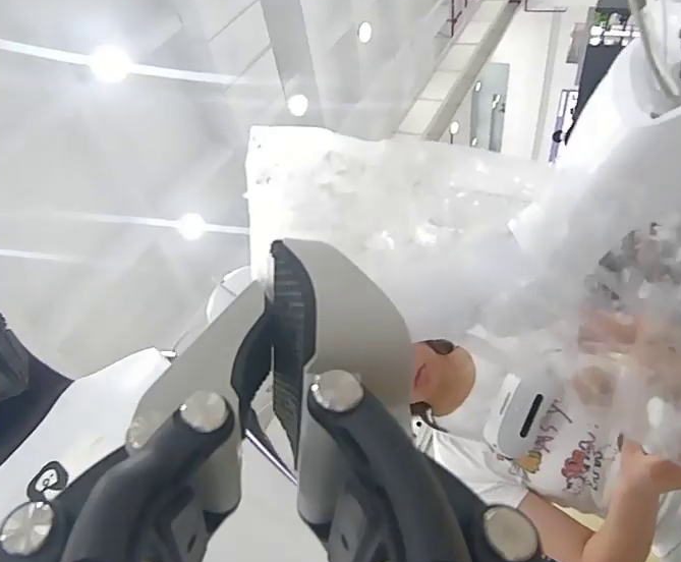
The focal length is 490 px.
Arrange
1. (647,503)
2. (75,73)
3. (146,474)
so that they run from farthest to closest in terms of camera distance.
(75,73), (647,503), (146,474)

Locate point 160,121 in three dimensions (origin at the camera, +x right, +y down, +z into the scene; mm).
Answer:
(-1466, -1293, 3791)

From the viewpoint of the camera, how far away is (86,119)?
10.792 feet

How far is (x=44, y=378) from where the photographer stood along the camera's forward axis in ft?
1.56

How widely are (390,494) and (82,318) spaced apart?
13.366 ft

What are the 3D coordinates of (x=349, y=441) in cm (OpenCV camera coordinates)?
(0.1, 2.6, 7.9)

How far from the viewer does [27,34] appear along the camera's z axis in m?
2.84

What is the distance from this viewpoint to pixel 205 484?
0.255 ft

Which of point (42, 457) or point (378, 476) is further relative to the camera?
point (42, 457)

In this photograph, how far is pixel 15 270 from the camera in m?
3.12

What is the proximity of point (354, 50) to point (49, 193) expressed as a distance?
3674 mm

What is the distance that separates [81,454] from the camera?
0.34m

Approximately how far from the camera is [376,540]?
0.07 metres

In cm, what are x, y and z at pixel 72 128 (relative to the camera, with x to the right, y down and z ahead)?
(-189.2, -107.7, 322.5)

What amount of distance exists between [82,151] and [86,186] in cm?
25.6

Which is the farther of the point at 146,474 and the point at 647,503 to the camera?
the point at 647,503

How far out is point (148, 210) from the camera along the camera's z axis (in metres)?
3.83

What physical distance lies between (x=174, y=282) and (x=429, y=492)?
4.38m

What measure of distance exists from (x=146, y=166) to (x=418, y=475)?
4.11 meters

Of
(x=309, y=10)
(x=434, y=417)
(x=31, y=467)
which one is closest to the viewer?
(x=31, y=467)

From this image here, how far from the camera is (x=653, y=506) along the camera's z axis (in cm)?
73.4

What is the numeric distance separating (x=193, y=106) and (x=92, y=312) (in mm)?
1909

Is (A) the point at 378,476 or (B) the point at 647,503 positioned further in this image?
(B) the point at 647,503
